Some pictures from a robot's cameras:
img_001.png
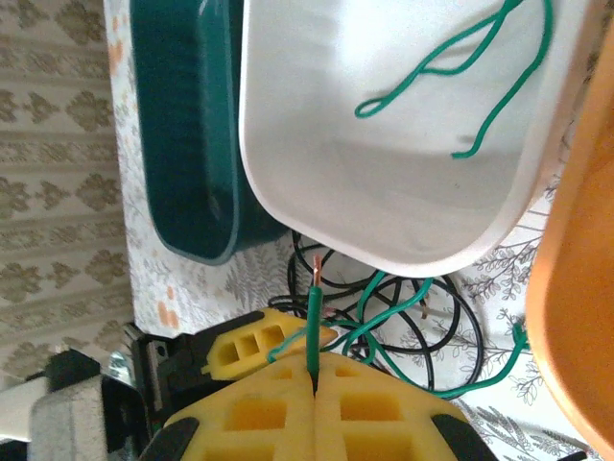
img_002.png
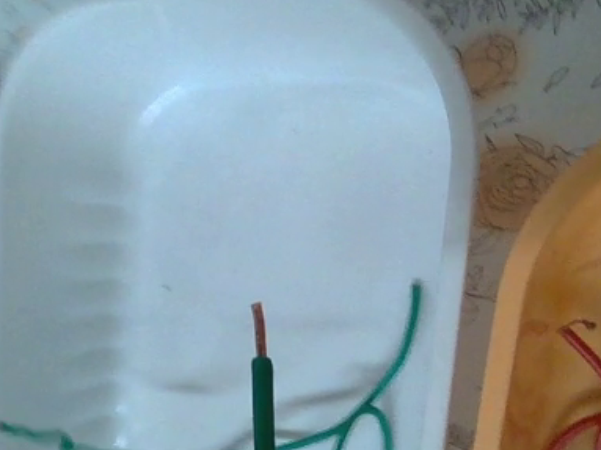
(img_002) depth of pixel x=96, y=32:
8 in
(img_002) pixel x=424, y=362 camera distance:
8 in
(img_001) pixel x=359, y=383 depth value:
3 in
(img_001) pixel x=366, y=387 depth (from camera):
3 in
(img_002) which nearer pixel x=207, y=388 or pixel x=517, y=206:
Pixel x=517, y=206
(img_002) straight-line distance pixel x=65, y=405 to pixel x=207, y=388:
2 in
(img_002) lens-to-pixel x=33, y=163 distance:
9 in
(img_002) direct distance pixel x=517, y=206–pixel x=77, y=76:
6 in
